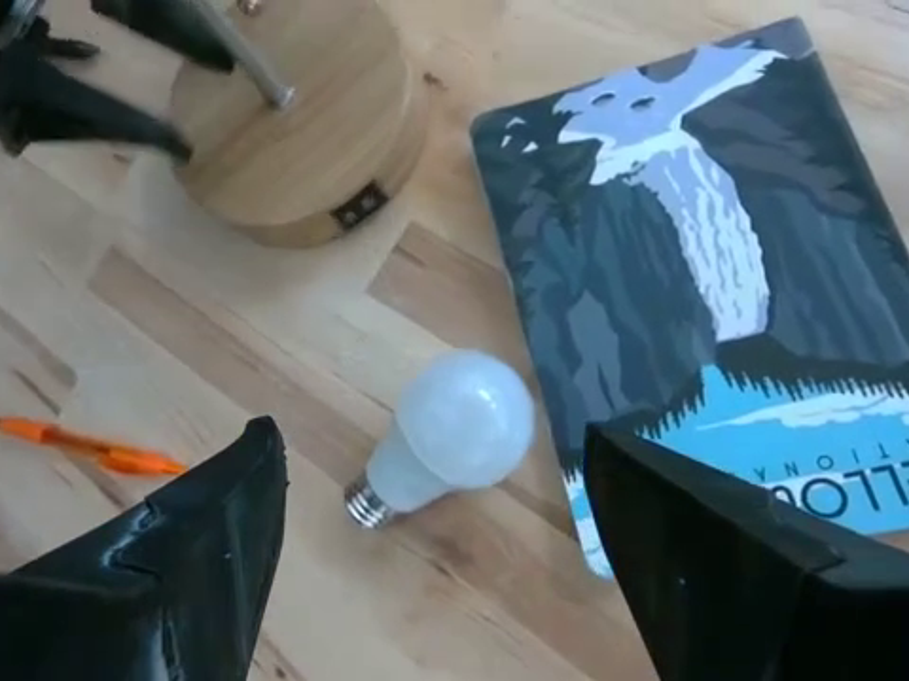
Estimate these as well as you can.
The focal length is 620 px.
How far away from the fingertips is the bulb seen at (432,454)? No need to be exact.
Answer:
Roughly 13 cm
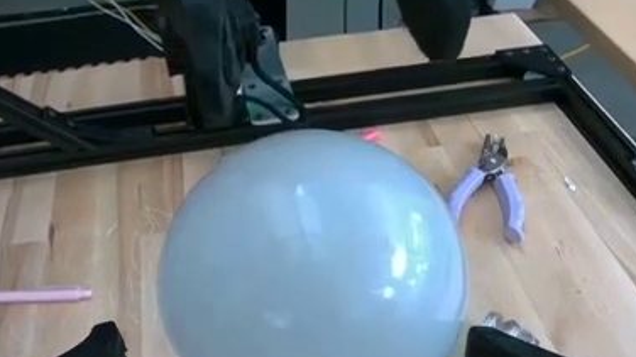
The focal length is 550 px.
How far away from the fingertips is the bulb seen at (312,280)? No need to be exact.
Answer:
Roughly 2 cm
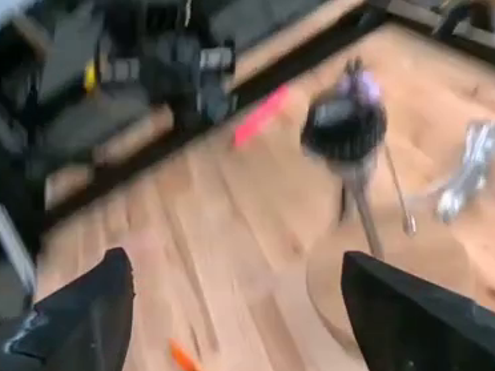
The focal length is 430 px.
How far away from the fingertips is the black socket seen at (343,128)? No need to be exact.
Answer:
Roughly 17 cm
